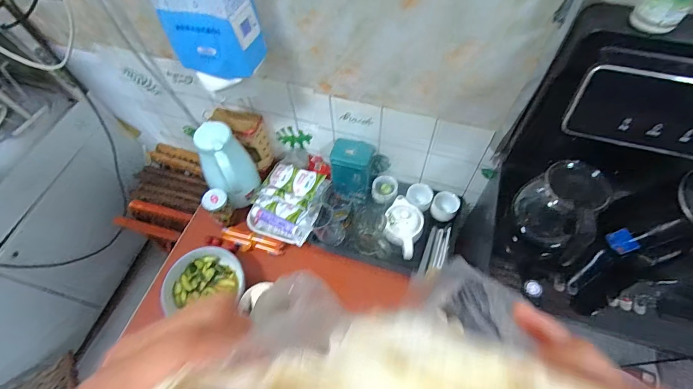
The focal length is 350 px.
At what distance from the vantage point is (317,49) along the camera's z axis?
26.81 inches

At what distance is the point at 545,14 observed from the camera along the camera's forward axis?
0.488 metres

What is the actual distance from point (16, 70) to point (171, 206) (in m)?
0.541

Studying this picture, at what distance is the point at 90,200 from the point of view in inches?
42.02

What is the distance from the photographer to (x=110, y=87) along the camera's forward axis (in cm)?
103.2

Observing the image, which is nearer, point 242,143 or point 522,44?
point 522,44

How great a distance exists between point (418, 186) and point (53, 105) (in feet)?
3.552

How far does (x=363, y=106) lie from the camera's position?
0.773 m

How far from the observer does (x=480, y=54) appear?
57.3 cm

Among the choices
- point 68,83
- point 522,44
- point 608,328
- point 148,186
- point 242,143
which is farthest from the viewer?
point 148,186

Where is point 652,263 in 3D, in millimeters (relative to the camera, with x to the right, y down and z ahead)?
(466, 105, 534)

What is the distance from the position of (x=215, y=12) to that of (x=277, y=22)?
4.66 inches

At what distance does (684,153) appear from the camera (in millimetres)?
437

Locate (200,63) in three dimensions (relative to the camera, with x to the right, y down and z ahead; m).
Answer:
(-0.284, -0.254, 0.680)

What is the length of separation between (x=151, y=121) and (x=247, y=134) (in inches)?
17.53

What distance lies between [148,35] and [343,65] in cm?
47.9

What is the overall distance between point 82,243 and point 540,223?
1.241m

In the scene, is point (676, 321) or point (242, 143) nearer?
point (676, 321)

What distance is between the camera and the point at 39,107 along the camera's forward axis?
3.373 feet

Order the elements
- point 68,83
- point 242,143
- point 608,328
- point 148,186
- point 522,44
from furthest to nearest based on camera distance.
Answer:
point 148,186
point 68,83
point 242,143
point 608,328
point 522,44

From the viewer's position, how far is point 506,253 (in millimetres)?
733

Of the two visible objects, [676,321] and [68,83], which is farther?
[68,83]

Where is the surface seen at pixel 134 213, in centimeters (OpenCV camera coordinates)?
(-69.1, 6.2, 113.9)
